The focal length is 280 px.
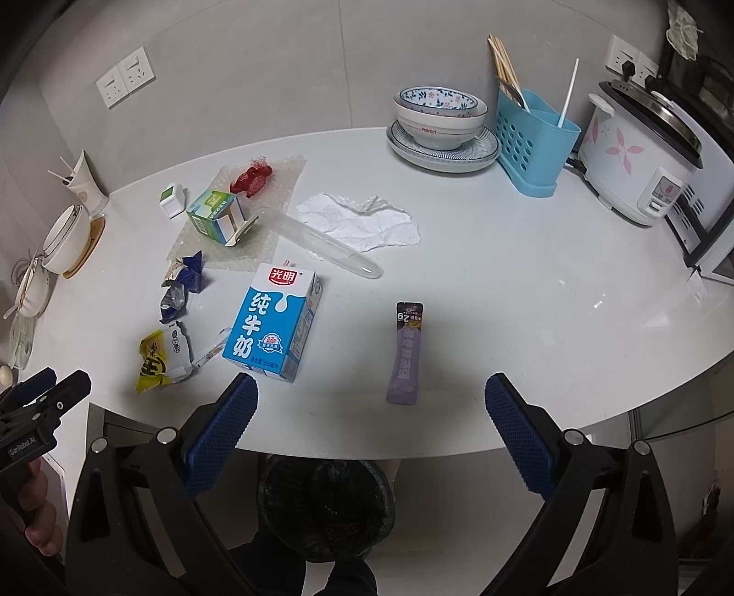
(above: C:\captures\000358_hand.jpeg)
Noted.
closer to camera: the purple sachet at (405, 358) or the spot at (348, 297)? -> The closer one is the purple sachet at (405, 358).
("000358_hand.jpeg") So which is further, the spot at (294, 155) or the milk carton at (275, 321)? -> The spot at (294, 155) is more distant.
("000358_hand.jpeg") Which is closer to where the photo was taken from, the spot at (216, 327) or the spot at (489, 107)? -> The spot at (216, 327) is nearer.
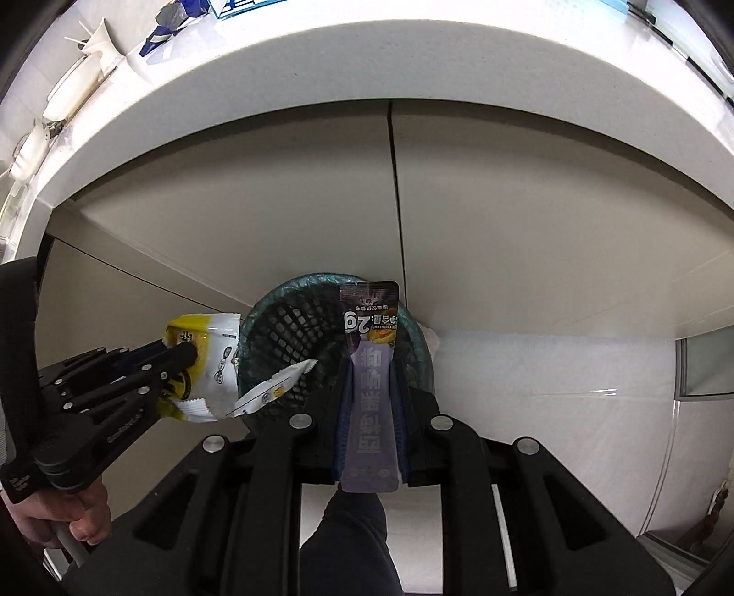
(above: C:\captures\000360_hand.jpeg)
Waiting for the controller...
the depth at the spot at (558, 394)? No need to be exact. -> I'd estimate 61cm.
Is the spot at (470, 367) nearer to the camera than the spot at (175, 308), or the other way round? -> The spot at (175, 308) is the nearer one.
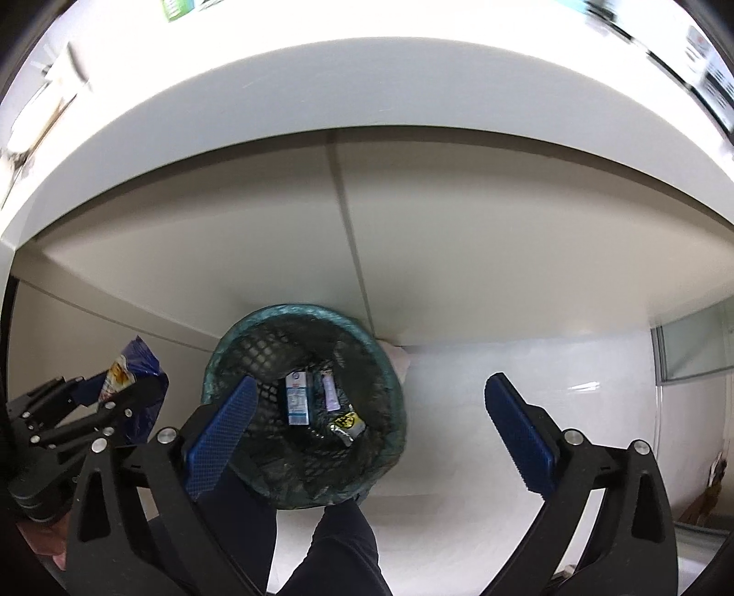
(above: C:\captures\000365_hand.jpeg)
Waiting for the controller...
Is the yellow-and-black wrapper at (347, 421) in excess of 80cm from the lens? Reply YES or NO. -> NO
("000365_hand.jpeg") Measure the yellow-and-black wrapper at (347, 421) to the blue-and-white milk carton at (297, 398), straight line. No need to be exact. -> roughly 11cm
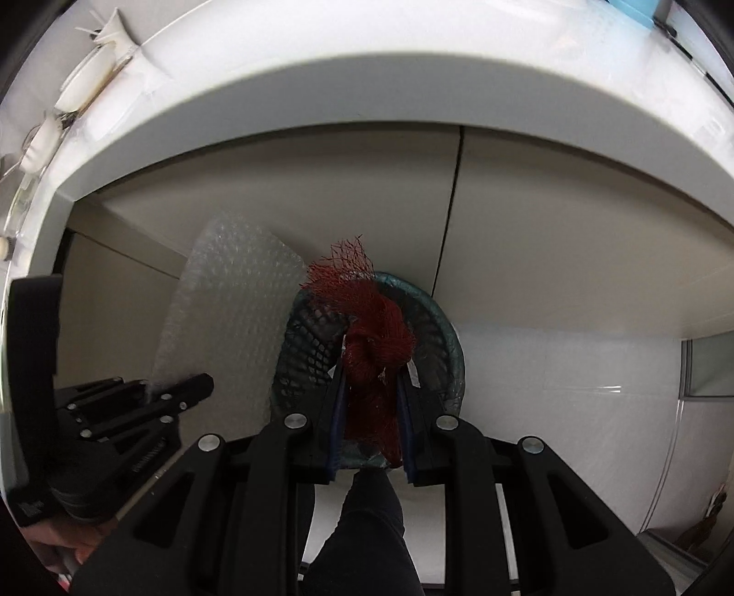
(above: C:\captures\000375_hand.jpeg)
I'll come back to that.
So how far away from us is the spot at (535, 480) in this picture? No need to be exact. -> 5cm.
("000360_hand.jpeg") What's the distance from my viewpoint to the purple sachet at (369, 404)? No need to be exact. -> I'd say 11cm.
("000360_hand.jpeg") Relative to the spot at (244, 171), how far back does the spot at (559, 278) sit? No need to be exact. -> Estimated 8cm.
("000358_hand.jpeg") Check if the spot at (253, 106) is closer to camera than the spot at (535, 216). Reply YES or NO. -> NO
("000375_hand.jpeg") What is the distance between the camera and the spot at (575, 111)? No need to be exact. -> Around 8cm.
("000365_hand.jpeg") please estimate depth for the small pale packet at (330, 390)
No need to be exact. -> Roughly 55cm from the viewpoint.
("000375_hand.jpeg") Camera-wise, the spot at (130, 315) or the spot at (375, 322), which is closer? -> The spot at (375, 322) is in front.
